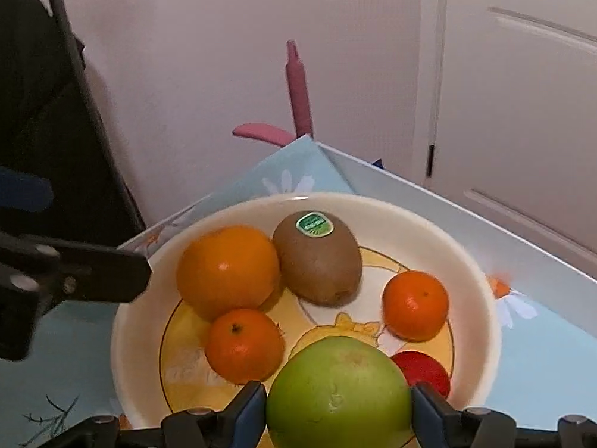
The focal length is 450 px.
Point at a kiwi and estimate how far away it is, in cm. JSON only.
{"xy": [321, 259], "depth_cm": 24.5}
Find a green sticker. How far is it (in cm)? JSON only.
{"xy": [314, 224], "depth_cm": 25.5}
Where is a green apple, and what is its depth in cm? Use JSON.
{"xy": [340, 401], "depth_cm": 12.3}
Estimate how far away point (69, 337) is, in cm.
24.3
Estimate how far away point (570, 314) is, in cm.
24.6
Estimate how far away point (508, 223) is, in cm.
127.9
